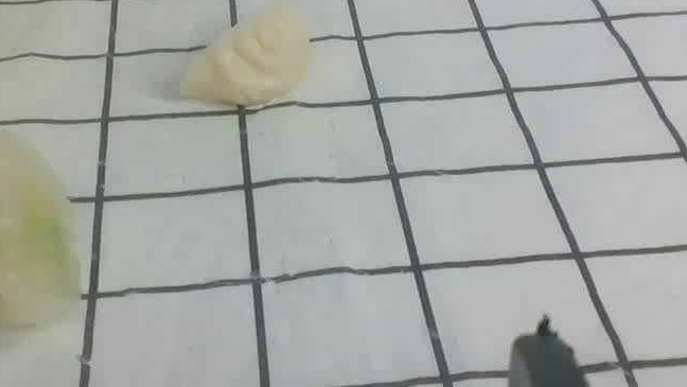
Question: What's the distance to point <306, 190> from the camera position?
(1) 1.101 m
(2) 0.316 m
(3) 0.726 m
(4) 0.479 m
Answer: (2)

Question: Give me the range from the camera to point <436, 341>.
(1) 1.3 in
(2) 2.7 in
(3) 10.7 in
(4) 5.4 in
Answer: (3)

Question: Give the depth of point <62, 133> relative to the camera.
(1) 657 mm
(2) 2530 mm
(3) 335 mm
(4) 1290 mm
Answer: (3)

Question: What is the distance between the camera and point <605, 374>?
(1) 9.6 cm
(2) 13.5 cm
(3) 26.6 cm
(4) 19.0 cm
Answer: (3)

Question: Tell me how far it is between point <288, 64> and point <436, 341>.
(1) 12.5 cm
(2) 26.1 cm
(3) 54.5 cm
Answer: (1)

